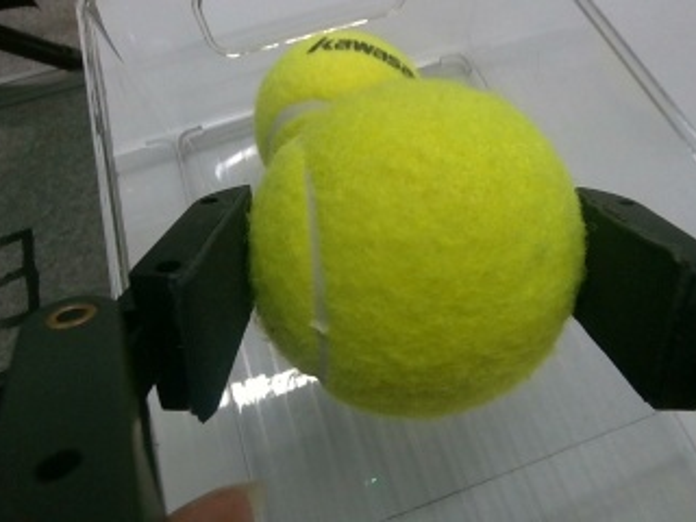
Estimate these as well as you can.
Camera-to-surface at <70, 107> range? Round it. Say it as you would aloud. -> one hundred thirteen centimetres
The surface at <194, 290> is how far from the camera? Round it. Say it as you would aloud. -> eight centimetres
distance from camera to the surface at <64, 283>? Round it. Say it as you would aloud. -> ninety-five centimetres
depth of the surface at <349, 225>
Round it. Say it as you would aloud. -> eight centimetres
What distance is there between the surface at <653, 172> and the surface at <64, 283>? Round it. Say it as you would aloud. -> one hundred two centimetres
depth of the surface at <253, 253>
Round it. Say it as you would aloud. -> ten centimetres
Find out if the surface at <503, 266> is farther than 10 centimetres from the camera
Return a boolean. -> false
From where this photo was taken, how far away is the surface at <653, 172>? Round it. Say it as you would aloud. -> twenty centimetres
